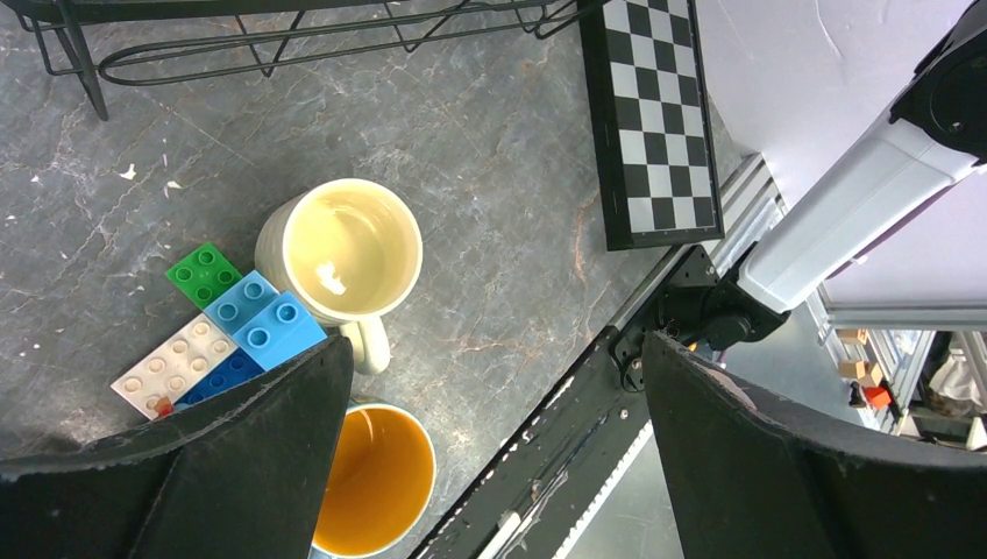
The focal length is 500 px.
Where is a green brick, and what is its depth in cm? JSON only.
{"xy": [204, 274], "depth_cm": 31.2}
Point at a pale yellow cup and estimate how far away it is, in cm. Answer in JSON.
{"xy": [338, 255], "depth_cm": 39.2}
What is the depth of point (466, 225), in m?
0.458
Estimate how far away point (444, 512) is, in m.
0.429
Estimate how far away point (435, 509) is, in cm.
42.6
